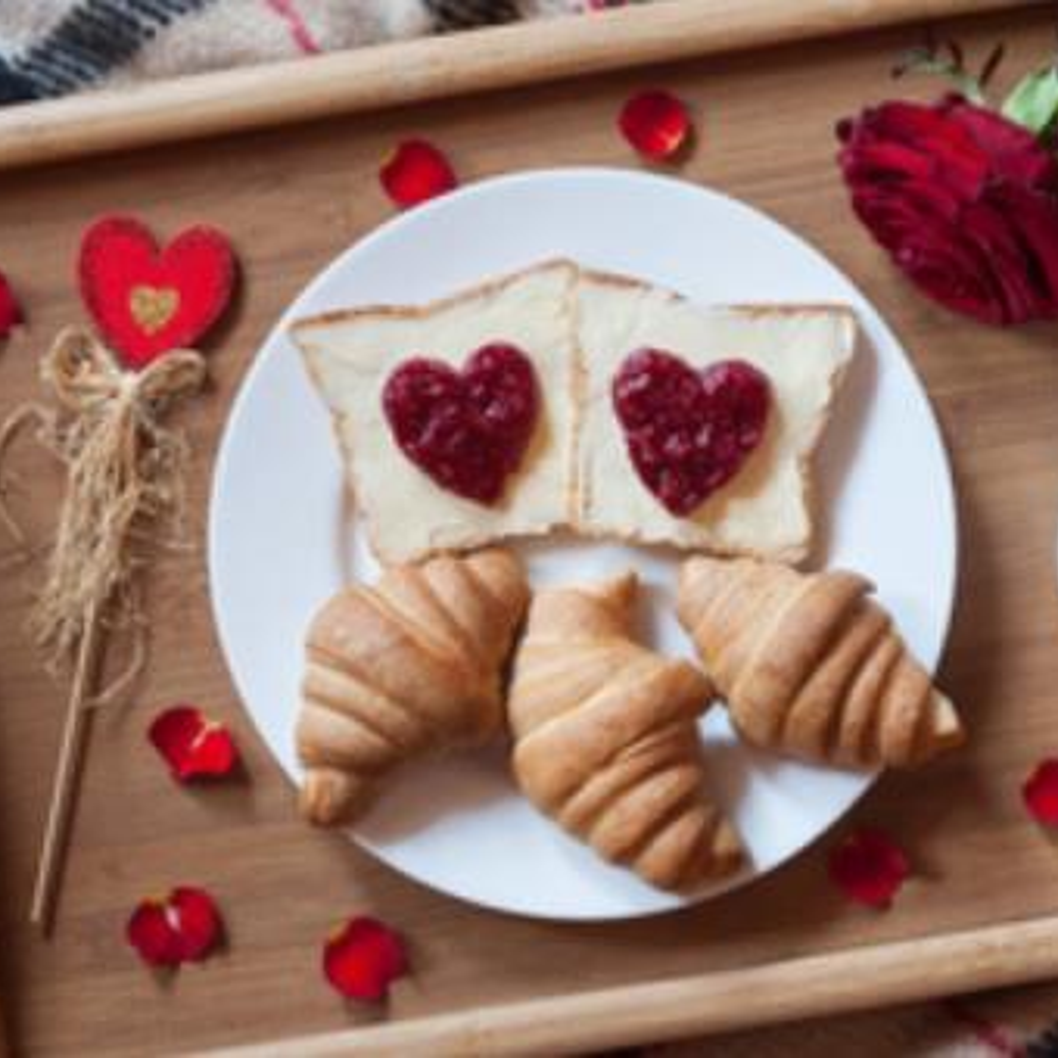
(1) The golden baked croissant near (617, 739), length end to end? Use a full sentence.
Solution: End to end, the golden baked croissant near (617, 739) spans about 9.8 cm.
(2) gripper aperture needed for the golden baked croissant near (617, 739)? Use a full sentence.
Solution: The real width of the golden baked croissant near (617, 739) is roughly 6.3 cm.
(3) To pick up the white ceramic plate near (328, 555), how wide is it across? Use a full sentence.
Solution: The estimated width of the white ceramic plate near (328, 555) is 23.0 cm.
(4) how far apart the wooden stick near (66, 779) and the golden baked croissant near (617, 739)
Use a full sentence.
Solution: The distance of the wooden stick near (66, 779) from the golden baked croissant near (617, 739) is about 17.7 cm.
